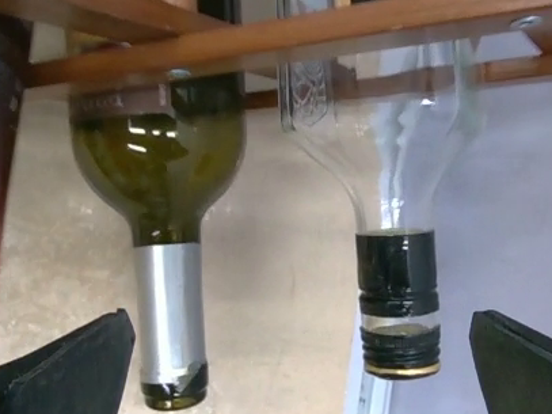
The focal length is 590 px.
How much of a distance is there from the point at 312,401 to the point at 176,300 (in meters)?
0.154

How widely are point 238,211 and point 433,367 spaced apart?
0.171m

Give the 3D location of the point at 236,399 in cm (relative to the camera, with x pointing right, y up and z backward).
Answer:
(-2.2, -11.3, -35.3)

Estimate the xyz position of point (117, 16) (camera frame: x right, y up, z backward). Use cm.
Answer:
(-4.1, 5.0, -15.4)

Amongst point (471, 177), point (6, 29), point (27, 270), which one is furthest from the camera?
point (471, 177)

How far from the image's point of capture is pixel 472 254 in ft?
1.187

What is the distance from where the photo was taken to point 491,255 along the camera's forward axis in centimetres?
34.5

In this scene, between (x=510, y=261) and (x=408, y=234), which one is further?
(x=510, y=261)

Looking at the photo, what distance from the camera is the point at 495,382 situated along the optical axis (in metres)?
0.126

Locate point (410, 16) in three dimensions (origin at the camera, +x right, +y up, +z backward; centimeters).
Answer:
(3.4, 4.8, -14.5)

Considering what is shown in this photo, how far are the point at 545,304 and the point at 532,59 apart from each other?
13.4 centimetres

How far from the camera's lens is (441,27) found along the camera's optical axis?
0.477ft

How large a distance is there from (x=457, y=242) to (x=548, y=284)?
85 millimetres

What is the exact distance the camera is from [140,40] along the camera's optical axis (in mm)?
176

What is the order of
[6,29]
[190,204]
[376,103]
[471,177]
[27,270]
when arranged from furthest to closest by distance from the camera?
[471,177] → [27,270] → [190,204] → [376,103] → [6,29]

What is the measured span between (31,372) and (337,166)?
0.138 meters

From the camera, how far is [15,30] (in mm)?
176

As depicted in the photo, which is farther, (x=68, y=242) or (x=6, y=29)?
(x=68, y=242)

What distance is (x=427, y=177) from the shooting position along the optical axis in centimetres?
20.6

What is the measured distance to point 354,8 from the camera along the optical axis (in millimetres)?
152

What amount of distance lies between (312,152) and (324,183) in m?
0.150

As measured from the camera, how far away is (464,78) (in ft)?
0.658
